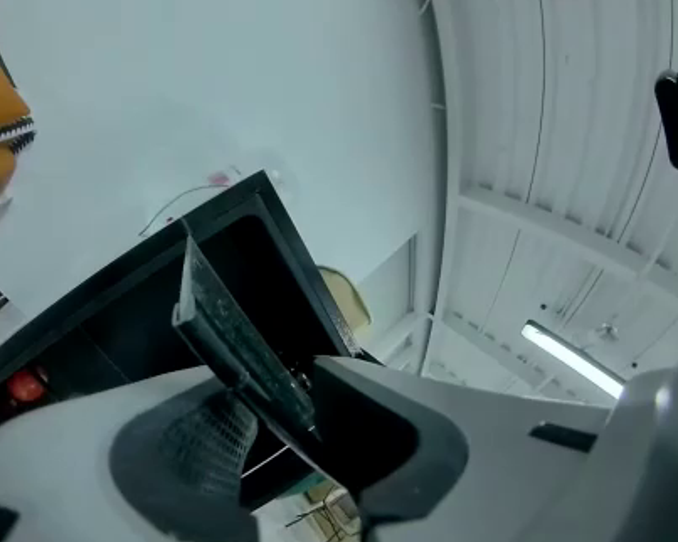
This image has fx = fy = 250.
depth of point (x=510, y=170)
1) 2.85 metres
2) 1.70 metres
2

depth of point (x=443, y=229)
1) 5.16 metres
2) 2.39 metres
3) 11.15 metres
2

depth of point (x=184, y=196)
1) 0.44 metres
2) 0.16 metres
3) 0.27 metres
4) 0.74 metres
4

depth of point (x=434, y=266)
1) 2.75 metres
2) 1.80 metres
1

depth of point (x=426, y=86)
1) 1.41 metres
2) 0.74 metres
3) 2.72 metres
1

